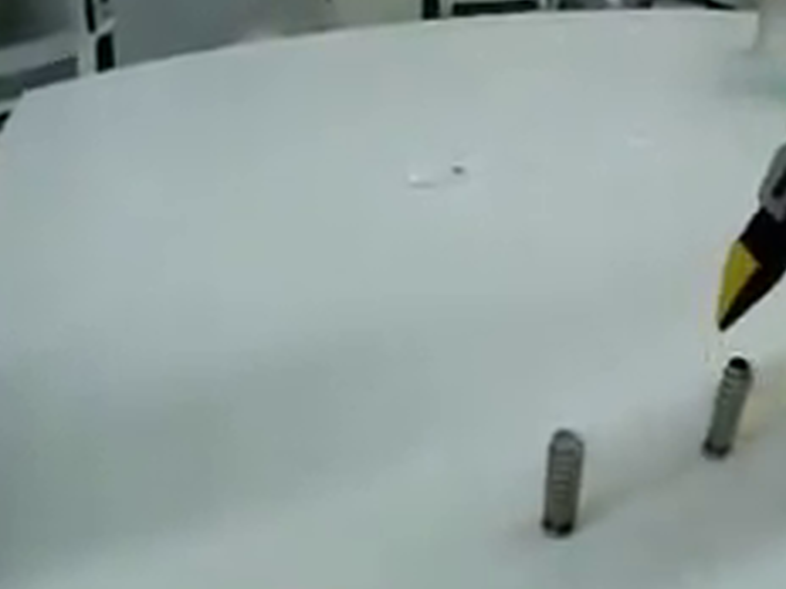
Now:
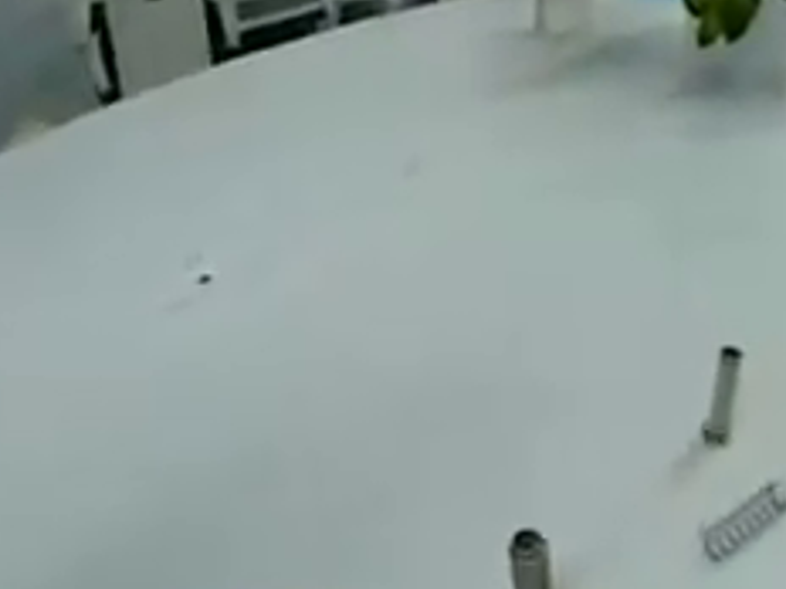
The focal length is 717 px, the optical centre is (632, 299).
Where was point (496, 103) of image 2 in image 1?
[714, 100]
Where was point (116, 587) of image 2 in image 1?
[346, 369]
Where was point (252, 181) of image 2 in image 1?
[495, 113]
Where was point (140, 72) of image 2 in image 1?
[350, 20]
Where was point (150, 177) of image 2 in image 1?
[397, 91]
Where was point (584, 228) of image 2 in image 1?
out of view
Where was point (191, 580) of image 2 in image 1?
[420, 375]
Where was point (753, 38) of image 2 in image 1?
out of view
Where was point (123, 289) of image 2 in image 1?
[373, 166]
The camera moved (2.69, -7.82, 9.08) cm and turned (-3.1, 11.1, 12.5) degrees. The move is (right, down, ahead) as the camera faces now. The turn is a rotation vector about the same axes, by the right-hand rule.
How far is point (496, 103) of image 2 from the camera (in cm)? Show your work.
In image 1: (714, 100)
Lens distortion: too large to triangulate
Depth by eye ≈ 78.2 cm
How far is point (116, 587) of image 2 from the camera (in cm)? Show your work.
In image 1: (346, 369)
Lens distortion: too large to triangulate
Depth by eye ≈ 26.3 cm
